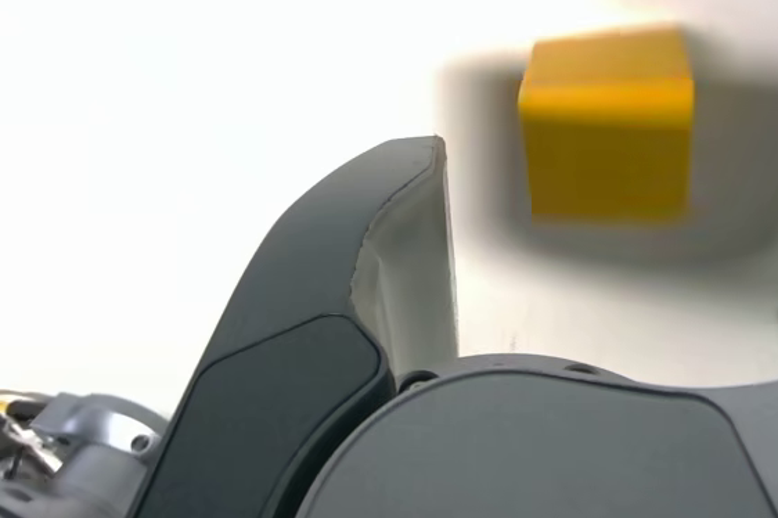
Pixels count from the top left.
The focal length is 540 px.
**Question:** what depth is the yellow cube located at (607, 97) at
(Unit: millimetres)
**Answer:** 128 millimetres

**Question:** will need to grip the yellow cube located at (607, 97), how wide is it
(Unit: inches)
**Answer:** 1.5 inches

